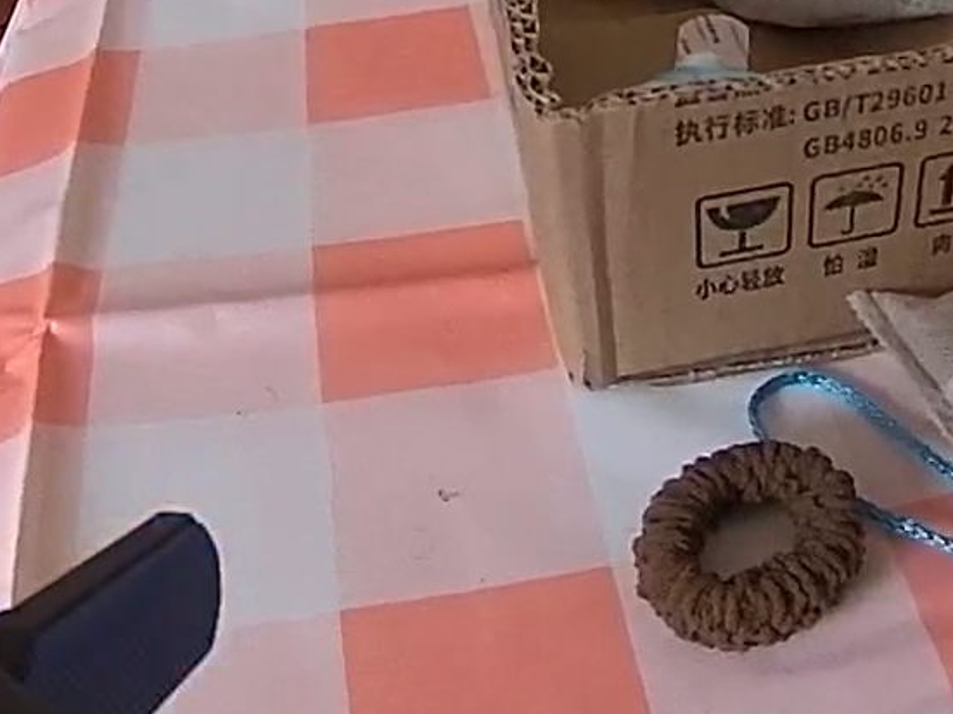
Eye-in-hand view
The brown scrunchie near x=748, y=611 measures 0.04 meters across.
